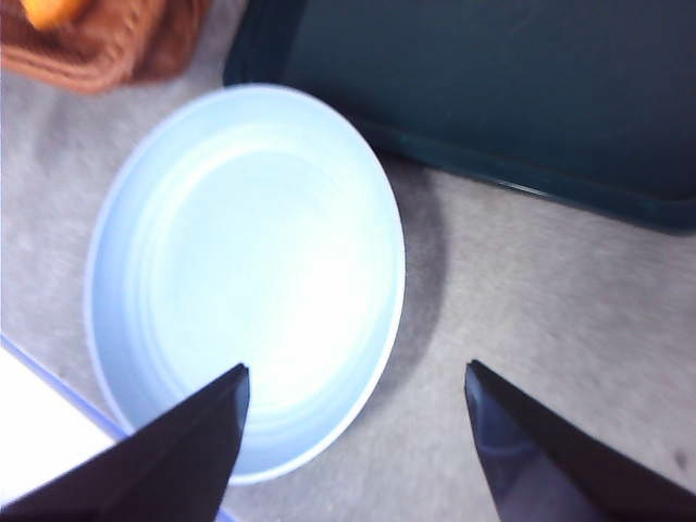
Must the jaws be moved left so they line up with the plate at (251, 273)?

Yes

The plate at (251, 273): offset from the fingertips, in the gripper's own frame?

2.3in to the left, then 1.3in down, then 5.8in forward

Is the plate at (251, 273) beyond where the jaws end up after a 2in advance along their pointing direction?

Yes

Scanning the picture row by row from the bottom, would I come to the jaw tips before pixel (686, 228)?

Yes

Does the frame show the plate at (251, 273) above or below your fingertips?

Above

